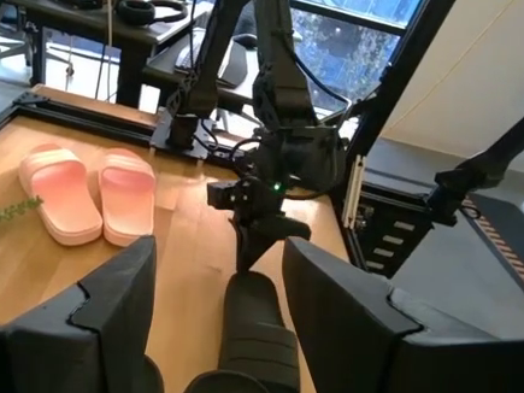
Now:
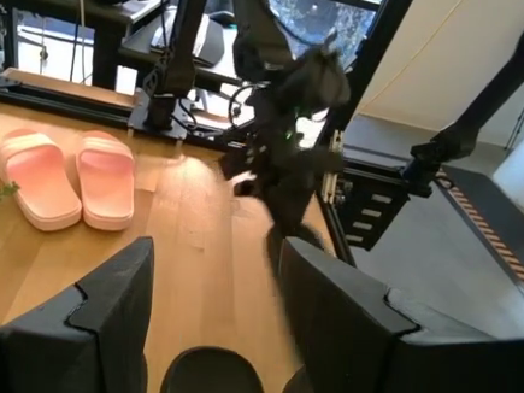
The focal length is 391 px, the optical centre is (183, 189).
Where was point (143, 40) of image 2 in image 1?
[168, 60]
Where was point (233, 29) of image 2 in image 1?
[256, 55]
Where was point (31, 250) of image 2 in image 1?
[52, 263]
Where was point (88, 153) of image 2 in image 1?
[110, 170]
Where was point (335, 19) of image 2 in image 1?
[358, 43]
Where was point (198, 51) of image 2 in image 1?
[221, 72]
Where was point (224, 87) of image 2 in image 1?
[246, 108]
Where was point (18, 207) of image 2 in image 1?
[41, 221]
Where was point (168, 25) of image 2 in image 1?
[193, 46]
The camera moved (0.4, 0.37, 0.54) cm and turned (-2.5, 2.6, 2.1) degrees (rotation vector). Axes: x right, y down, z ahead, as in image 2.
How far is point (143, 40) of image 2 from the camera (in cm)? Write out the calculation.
Match in image 1: (168, 60)
Lens distortion: small
Corrected for the turn = (168, 60) rotated by (2.5, -2.6, -2.1) degrees = (145, 41)
Shift in x = 145 − 143 = 2 px, too small to triangulate
Depth by eye ≈ 111.1 cm
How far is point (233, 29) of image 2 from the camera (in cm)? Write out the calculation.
Match in image 1: (256, 55)
Lens distortion: small
Corrected for the turn = (256, 55) rotated by (2.5, -2.6, -2.1) degrees = (234, 34)
Shift in y = 34 − 29 = 5 px, too small to triangulate
Depth by eye ≈ 136.9 cm
